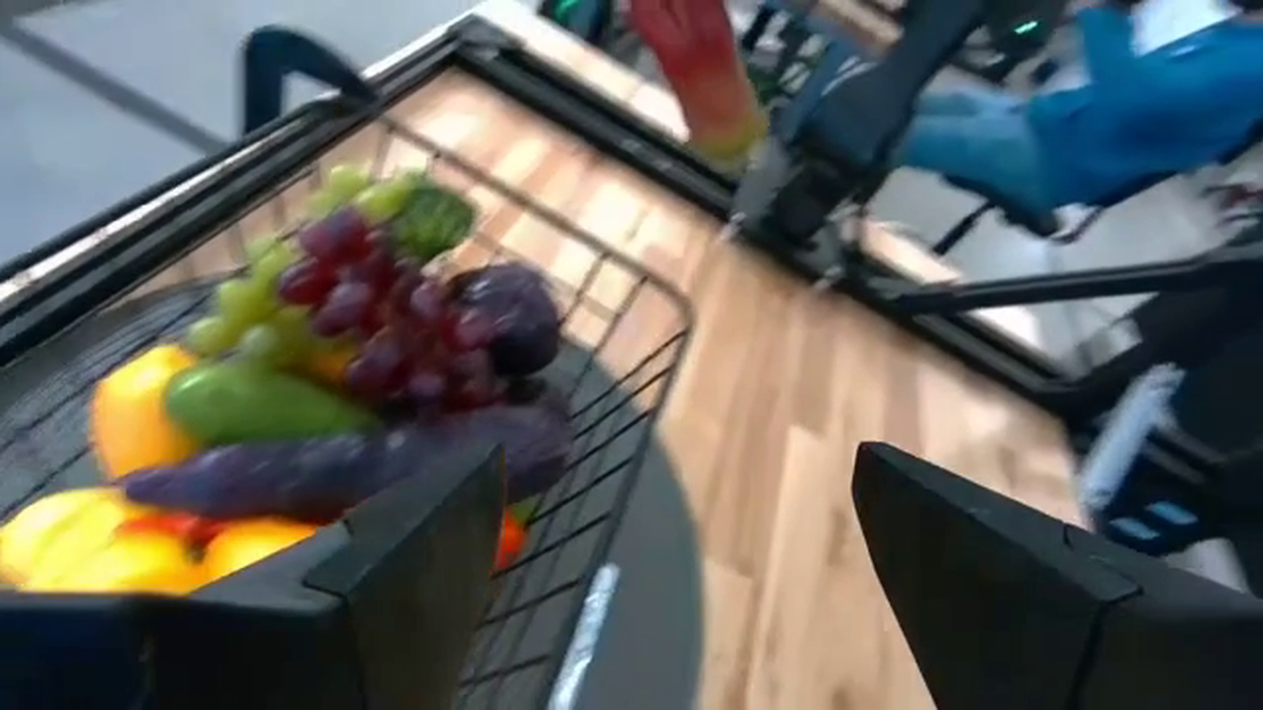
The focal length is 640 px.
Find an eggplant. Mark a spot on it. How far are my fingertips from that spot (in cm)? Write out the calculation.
Where the fingertips would meet: at (695, 472), depth ~ 11.0 cm
Eggplant: at (502, 288), depth ~ 31.0 cm
Ahead = object depth - fingertip depth = 31.0 - 11.0 = 20.0 cm
Right of the fingertips ~ -7.5 cm
Down from the fingertips ~ -5.4 cm
Straight-line distance = sqrt(ahead**2 + right**2 + down**2) = sqrt(20.0**2 + (-7.5)**2 + (-5.4)**2) = 22.0 cm
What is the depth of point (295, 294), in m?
0.26
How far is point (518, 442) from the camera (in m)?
0.27
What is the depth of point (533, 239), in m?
0.51
